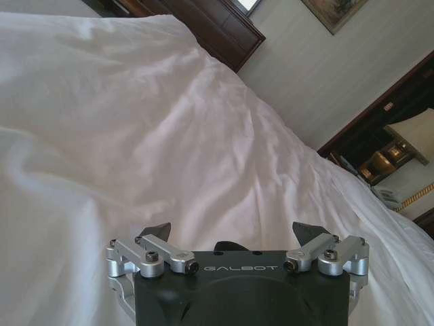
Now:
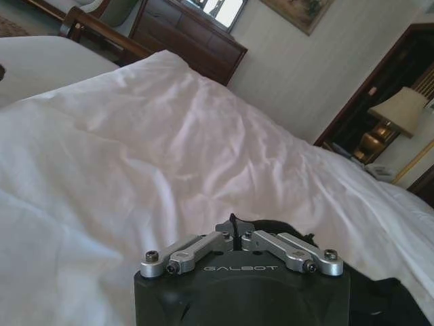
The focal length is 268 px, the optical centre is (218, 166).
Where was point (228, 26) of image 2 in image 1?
[248, 8]
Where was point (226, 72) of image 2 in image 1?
[239, 58]
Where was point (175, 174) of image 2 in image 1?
[131, 203]
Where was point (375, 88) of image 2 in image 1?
[392, 104]
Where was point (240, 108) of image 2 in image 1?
[250, 101]
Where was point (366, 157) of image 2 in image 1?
[372, 177]
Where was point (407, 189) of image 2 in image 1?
[414, 220]
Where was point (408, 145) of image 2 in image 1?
[421, 171]
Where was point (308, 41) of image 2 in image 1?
[331, 40]
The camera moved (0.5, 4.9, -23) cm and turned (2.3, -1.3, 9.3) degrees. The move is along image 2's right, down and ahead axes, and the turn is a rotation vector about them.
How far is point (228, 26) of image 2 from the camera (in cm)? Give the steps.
Match in image 1: (248, 8)
Lens distortion: small
Without the rotation = (248, 8) rotated by (-2.3, 1.3, -9.3) degrees = (229, 19)
Shift in y = 19 − 26 = -7 px, too small to triangulate
Estimated depth ≈ 308.5 cm
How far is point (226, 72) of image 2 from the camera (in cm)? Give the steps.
Match in image 1: (239, 58)
Lens distortion: small
Without the rotation = (239, 58) rotated by (-2.3, 1.3, -9.3) degrees = (228, 68)
Shift in y = 68 − 72 = -4 px, too small to triangulate
Estimated depth ≈ 291.3 cm
